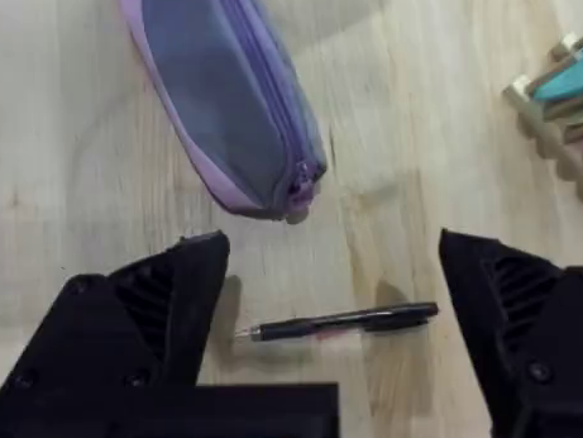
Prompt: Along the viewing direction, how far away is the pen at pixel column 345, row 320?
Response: Close to 31.8 centimeters.

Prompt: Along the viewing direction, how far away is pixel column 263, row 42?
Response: Close to 24.7 centimeters.

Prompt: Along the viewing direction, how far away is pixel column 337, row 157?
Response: Close to 34.5 centimeters.

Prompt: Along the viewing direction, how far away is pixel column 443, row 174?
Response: Close to 35.5 centimeters.

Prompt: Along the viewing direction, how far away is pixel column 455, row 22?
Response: Close to 38.2 centimeters.

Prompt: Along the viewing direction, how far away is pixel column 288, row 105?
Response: Close to 24.9 centimeters.

